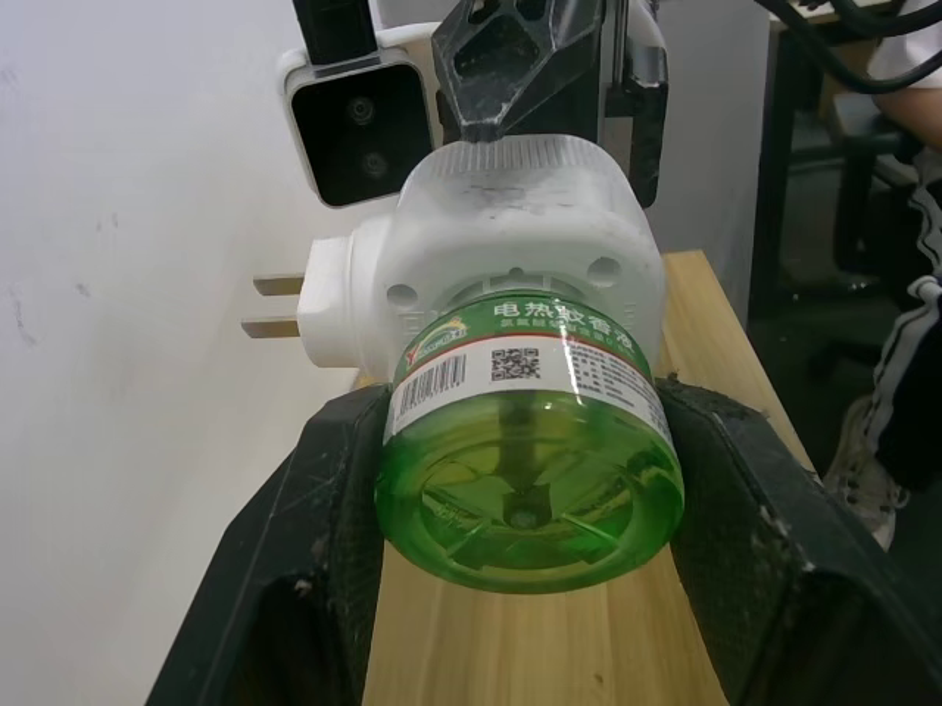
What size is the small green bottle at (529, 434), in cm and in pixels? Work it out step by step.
Physical size ≈ 4.8 cm
Opposite edges: (529, 291), (529, 592)
Size in the image = 592 - 291 = 301 px
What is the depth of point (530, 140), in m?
0.12
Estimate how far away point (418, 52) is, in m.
0.16
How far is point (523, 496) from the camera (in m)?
0.08
